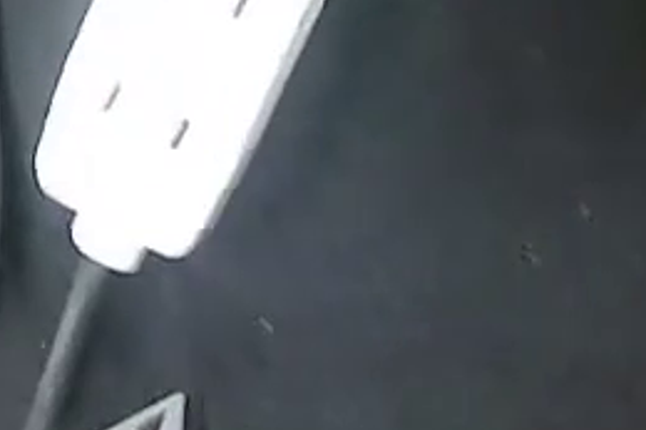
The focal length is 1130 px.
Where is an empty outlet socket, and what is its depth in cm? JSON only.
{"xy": [180, 83], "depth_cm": 16.3}
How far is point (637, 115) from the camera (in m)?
0.17
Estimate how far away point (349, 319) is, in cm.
19.0
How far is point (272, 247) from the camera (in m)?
0.19
